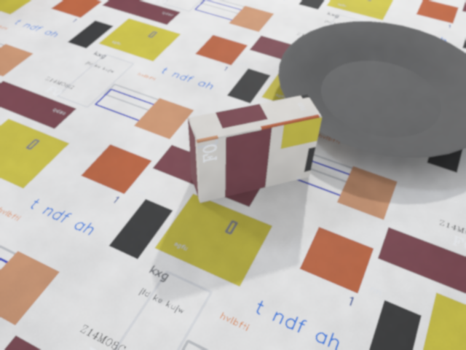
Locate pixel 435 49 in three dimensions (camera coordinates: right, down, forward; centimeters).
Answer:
(19.4, -12.0, 46.5)

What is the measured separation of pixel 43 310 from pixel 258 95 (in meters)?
0.25

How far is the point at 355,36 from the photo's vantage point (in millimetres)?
480

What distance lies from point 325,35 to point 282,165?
183mm

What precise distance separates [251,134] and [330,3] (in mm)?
302

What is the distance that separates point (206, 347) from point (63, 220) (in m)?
0.14

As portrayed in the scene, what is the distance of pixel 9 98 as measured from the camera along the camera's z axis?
0.43 meters

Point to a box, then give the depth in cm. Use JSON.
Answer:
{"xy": [253, 146], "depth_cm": 33.1}

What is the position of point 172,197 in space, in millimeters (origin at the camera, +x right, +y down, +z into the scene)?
(-45, 17, 362)

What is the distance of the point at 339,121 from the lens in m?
0.41

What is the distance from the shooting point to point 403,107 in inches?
16.88

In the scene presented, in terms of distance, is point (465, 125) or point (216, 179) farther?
point (465, 125)

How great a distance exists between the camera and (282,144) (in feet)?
1.11

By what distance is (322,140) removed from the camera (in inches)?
15.95

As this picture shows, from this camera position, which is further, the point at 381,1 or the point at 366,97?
the point at 381,1

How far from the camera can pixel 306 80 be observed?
17.39 inches

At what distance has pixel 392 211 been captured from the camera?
1.174ft

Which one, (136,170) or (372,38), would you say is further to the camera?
(372,38)
